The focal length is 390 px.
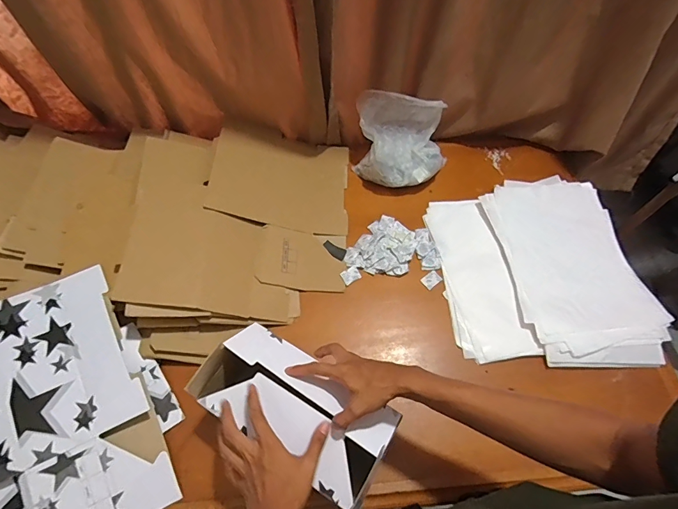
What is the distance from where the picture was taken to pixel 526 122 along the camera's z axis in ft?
3.07

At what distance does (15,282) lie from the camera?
0.71 metres

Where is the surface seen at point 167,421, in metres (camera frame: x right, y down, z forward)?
(-0.299, 0.291, 0.679)

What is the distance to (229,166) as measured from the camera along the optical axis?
85.7 cm

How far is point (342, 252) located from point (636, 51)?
65.6 cm

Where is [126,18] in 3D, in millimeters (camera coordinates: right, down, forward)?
(-359, -399, 659)

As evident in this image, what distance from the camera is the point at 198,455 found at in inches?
26.18

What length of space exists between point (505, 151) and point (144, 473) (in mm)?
1025

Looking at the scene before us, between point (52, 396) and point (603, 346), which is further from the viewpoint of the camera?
point (603, 346)

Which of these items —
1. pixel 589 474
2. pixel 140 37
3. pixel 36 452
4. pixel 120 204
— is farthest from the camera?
pixel 120 204

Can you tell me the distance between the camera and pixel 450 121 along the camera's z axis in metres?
0.97

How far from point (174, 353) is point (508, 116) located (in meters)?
0.89

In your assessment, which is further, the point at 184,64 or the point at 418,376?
the point at 184,64

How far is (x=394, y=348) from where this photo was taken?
74.3 cm

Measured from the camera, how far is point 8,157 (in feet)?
2.68

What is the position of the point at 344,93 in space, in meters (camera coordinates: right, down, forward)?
(0.013, -0.367, 0.885)

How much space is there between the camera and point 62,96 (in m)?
0.94

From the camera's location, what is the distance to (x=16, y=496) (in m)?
0.60

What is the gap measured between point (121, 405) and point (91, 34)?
0.67 metres

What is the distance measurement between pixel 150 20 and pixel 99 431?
68.6 cm

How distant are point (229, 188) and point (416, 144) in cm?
43.9

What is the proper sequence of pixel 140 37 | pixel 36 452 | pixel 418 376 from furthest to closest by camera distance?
pixel 140 37, pixel 36 452, pixel 418 376
